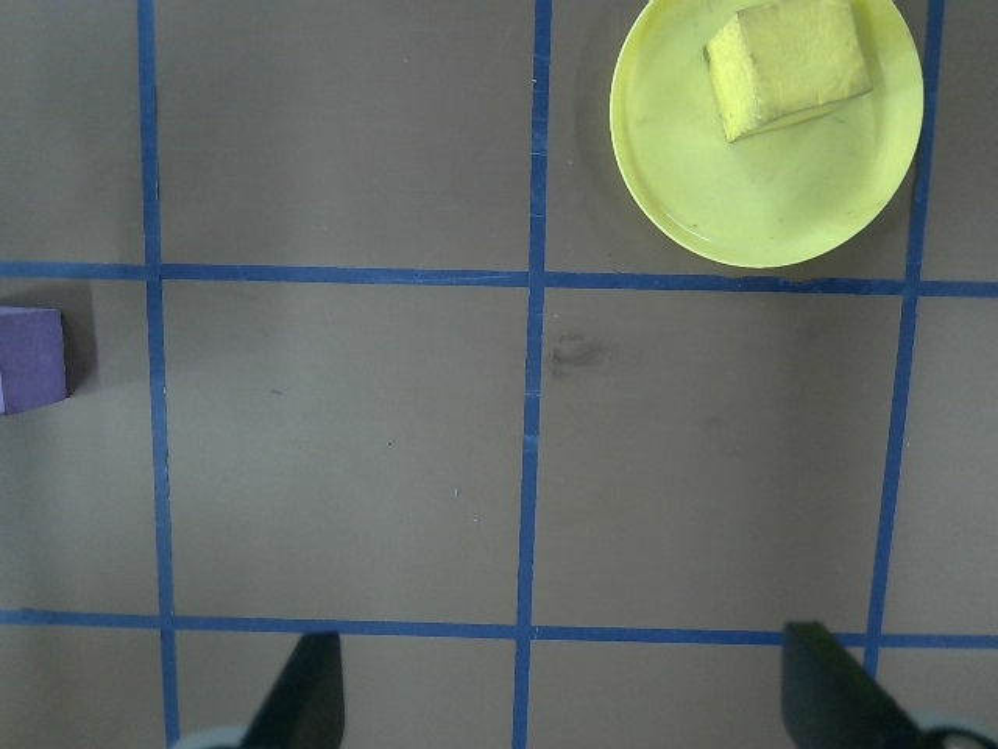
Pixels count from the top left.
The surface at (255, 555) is 0.0 cm above the work surface.
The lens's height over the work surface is 45.9 cm.
